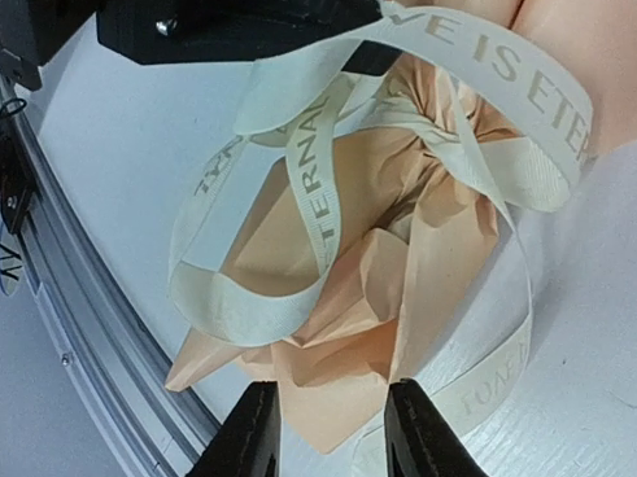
1. What lateral offset separates the ribbon at (535,91) from the gripper's fingertips (inches)? A rough figure will do. Answer in JSON. Use signs: + is right.
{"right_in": 2}
